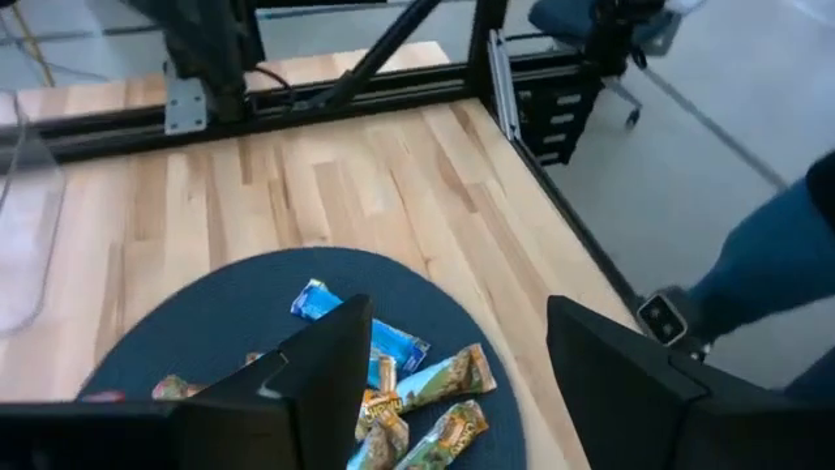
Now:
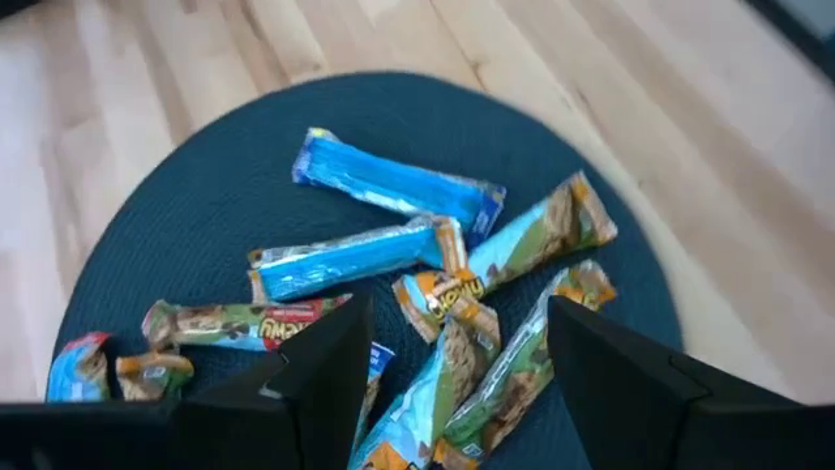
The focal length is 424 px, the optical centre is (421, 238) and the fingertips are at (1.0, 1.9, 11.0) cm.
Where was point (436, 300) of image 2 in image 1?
[369, 410]
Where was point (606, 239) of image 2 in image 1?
[488, 389]
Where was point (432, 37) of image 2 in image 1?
[402, 236]
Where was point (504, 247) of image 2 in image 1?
[420, 381]
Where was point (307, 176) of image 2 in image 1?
[301, 310]
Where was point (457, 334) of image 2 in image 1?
[379, 434]
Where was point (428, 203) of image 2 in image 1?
[379, 343]
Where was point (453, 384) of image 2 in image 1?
[370, 468]
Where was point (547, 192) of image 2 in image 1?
[454, 352]
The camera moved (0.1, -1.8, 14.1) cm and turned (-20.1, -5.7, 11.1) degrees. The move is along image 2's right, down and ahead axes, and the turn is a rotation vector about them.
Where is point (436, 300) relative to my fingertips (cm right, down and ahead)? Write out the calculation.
In image 1: (369, 410)
Lens distortion: small
Corrected for the turn = (369, 410) rotated by (20.1, 5.7, -11.1) degrees = (431, 255)
Shift in y = 255 - 300 = -45 px
Pixels from centre = 255 - 238 = 17 px
Depth = (focal length * move down - pixels from centre * move ahead) / shift = (424 * (-1.8) - 17 * 14.1) / (-45) = (-763.2 - 239.7) / (-45) = -1002.9 / (-45) = 22.3 cm
Right of the camera = (x - centre x) * depth / focal length = (436 - 421) * 22.3 / 424 = 0.8 cm
Down from the camera = (y - centre y) * depth / focal length = (300 - 238) * 22.3 / 424 = 3.3 cm
Offset = (right, down, depth) - fingertips = (0.8, 3.3, 22.3) - (1.0, 1.9, 11.0) = (-0.2, 1.4, 11.3) cm
Between the fingers? no
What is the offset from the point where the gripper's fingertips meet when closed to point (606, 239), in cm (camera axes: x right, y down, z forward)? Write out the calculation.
In image 1: (488, 389)
Lens distortion: small
Corrected for the turn = (488, 389) rotated by (20.1, 5.7, -11.1) degrees = (540, 218)
Shift in x = 540 - 606 = -66 px
Pixels from centre = 540 - 421 = 119 px
Depth = (focal length * move right - pixels from centre * move ahead) / shift = (424 * 0.1 - 119 * 14.1) / (-66) = (42.4 - 1677.9) / (-66) = -1635.5 / (-66) = 24.8 cm
Right of the camera = (x - centre x) * depth / focal length = (606 - 421) * 24.8 / 424 = 10.8 cm
Down from the camera = (y - centre y) * depth / focal length = (239 - 238) * 24.8 / 424 = 0.1 cm
Offset = (right, down, depth) - fingertips = (10.8, 0.1, 24.8) - (1.0, 1.9, 11.0) = (9.8, -1.8, 13.8) cm
Between the fingers? no
